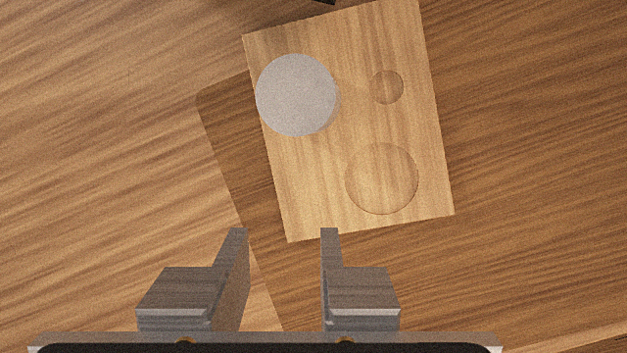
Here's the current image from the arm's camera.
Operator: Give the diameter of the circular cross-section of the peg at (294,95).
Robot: 0.042 m
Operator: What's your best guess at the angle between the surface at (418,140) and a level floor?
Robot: 0°
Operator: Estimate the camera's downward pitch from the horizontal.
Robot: 79°
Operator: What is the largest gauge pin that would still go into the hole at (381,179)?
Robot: 0.047 m
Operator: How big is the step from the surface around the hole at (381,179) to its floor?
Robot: 0.003 m
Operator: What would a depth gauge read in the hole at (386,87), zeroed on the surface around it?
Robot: 0.004 m
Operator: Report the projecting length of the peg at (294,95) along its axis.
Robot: 0.048 m
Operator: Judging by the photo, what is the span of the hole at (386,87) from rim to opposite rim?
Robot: 0.021 m
